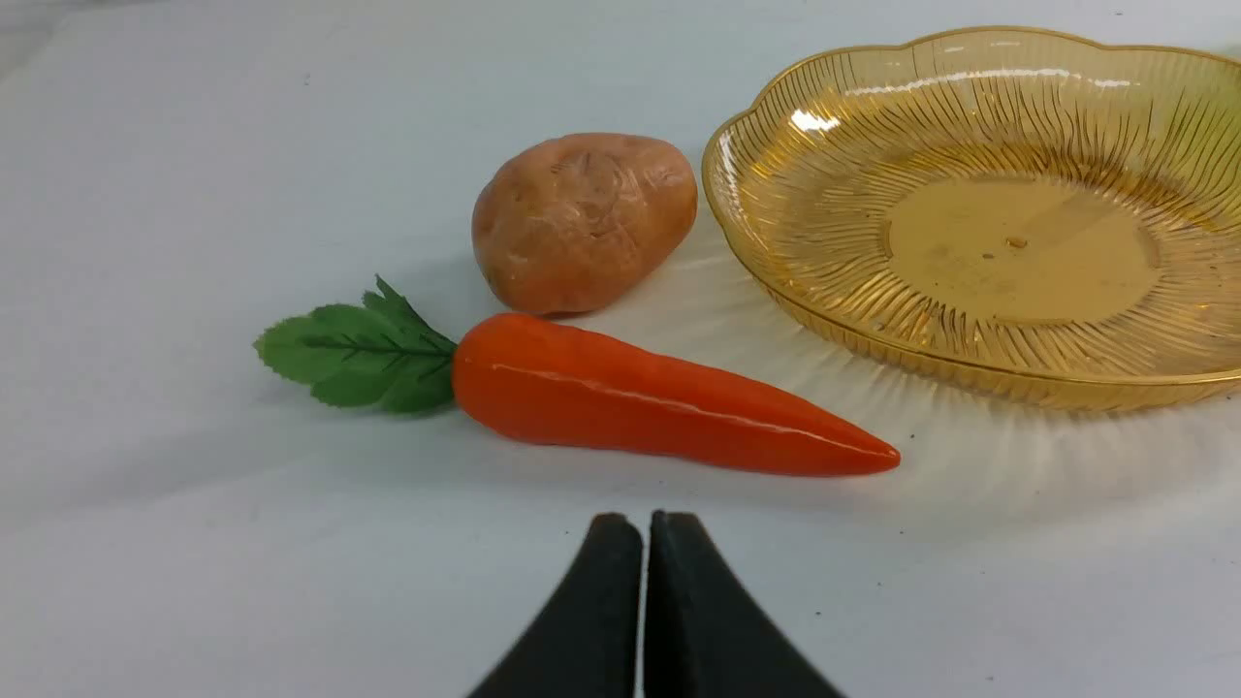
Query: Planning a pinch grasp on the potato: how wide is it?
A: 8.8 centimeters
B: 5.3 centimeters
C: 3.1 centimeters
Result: A: 8.8 centimeters
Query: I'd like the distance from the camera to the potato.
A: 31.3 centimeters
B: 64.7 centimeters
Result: A: 31.3 centimeters
